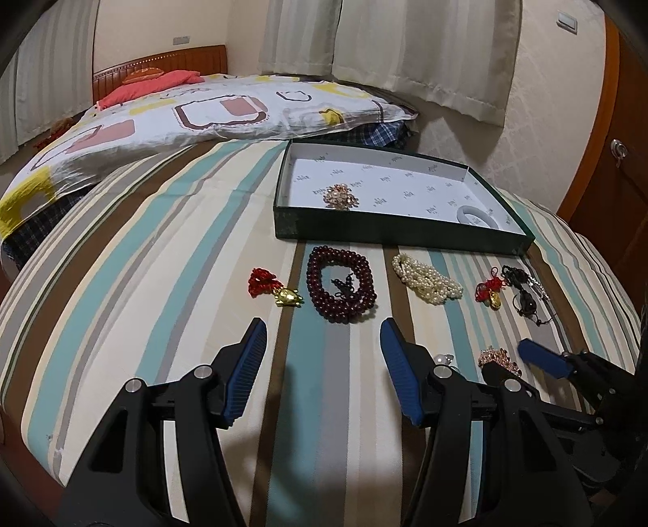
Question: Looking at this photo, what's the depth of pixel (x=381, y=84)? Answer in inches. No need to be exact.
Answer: 33 in

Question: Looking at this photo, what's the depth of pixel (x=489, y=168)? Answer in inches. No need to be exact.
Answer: 31 in

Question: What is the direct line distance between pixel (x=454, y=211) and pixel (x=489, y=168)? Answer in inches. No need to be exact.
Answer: 28 in

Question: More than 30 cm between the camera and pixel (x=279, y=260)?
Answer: No

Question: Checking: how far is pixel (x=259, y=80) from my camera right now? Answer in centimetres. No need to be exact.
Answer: 113 cm

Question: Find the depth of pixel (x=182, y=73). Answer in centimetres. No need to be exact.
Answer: 133 cm

